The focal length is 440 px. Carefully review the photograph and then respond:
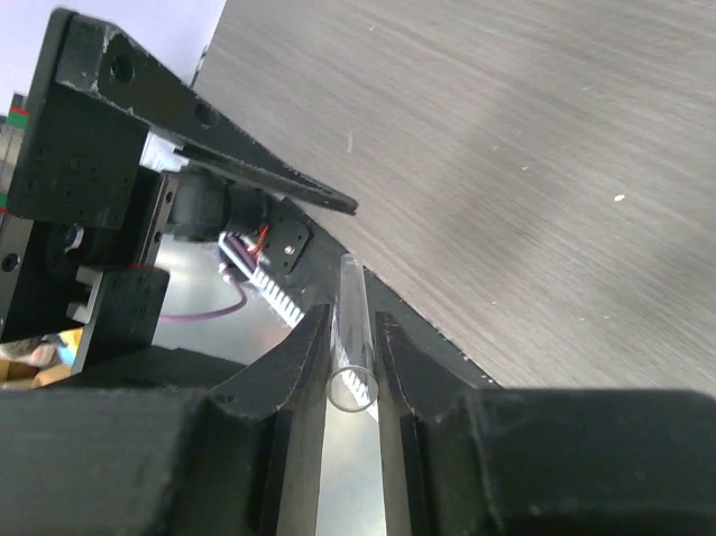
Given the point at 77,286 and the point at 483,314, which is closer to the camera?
the point at 77,286

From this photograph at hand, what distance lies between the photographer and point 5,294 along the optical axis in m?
0.14

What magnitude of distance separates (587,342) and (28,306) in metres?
0.37

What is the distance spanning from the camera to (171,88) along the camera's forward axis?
0.14m

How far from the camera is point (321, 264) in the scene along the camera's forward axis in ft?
1.72

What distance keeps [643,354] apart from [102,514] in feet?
1.30

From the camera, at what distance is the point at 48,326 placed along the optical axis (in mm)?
165

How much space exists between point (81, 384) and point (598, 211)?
1.209 ft

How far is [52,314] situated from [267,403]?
138 millimetres

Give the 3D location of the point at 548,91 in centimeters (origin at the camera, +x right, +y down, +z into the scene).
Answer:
(16.5, -15.4, 37.8)

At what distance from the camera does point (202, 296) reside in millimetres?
663

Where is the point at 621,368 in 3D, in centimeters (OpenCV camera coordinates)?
(21.1, 8.1, 34.9)

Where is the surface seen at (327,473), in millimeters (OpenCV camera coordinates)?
(-37, 248, 527)

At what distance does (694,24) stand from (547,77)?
102mm

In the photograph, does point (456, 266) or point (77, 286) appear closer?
point (77, 286)

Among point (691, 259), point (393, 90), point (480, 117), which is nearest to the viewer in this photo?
point (691, 259)

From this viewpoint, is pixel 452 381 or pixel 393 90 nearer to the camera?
pixel 452 381

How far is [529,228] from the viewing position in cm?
38.9

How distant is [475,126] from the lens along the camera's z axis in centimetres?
41.6

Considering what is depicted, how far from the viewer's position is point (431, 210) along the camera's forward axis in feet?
1.45

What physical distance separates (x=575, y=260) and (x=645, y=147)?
0.333ft

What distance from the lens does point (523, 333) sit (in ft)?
1.29

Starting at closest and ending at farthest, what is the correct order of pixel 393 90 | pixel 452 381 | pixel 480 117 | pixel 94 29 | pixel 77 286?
1. pixel 452 381
2. pixel 94 29
3. pixel 77 286
4. pixel 480 117
5. pixel 393 90
